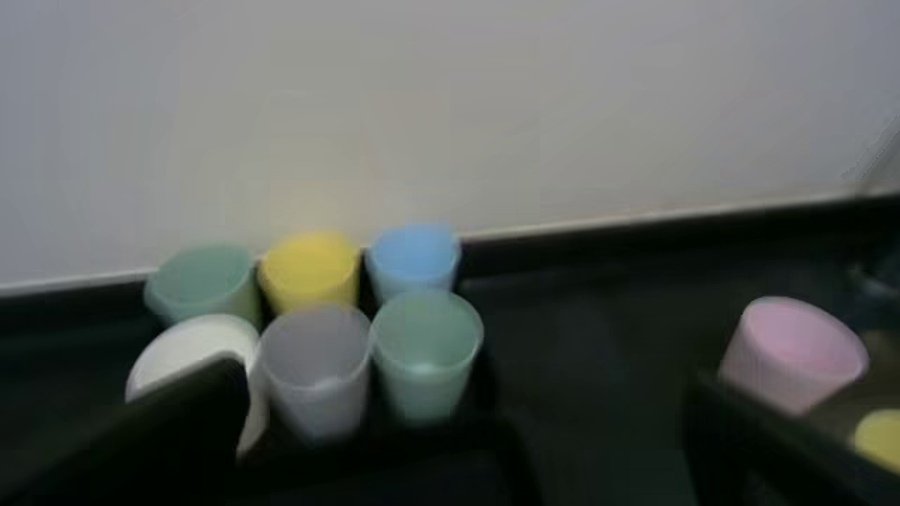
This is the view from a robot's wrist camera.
- The yellow cup near (307,274): how wide?
- about 75 mm
- What is the distance between the camera and the yellow cup near (307,274)?
- about 365 mm
